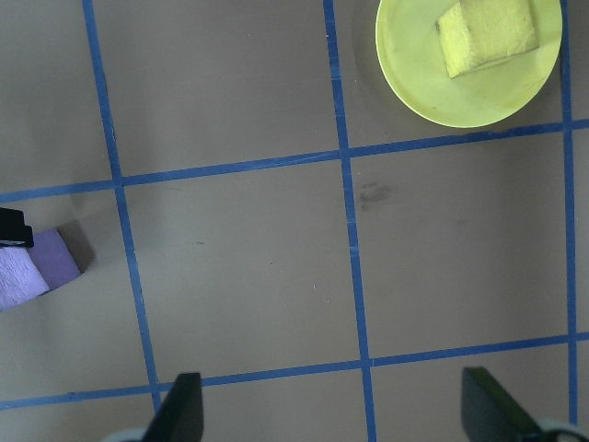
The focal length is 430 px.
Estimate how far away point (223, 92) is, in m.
0.438
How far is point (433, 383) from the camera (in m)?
0.493
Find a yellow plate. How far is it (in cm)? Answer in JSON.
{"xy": [481, 97], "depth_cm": 43.8}
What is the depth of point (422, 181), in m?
0.455
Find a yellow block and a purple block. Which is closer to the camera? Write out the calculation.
Yellow block: pixel (483, 32), depth ≈ 37.3 cm
Purple block: pixel (53, 261), depth ≈ 43.1 cm
Depths: 37.3 < 43.1
Closer: yellow block
